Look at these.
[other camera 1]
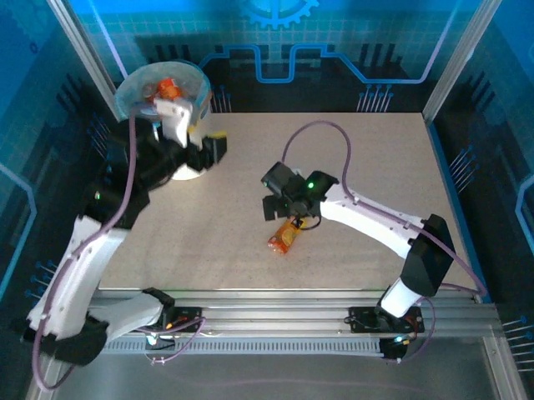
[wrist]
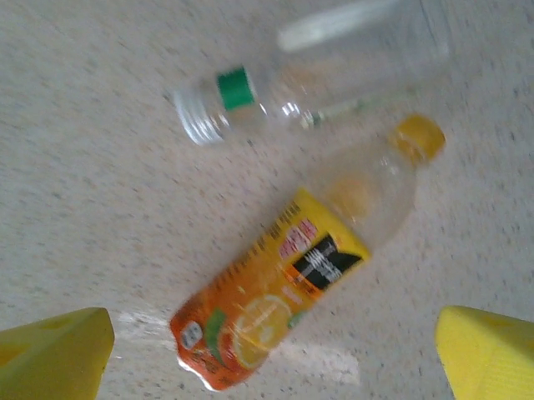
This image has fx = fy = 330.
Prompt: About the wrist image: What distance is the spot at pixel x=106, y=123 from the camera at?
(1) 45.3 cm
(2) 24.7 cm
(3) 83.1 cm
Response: 2

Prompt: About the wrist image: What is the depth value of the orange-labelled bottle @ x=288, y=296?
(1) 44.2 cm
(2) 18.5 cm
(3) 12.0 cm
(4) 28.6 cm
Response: 2

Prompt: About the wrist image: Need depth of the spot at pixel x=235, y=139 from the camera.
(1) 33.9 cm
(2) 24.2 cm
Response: 2

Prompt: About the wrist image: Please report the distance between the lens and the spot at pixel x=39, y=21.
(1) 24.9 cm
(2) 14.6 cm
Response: 1

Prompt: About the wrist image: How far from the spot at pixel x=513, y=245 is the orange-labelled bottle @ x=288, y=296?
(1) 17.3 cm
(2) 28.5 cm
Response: 1

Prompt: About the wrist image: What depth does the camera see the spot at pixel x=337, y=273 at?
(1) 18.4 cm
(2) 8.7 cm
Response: 1

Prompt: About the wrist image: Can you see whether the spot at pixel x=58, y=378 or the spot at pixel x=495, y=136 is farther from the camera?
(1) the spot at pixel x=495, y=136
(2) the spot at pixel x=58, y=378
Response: 1

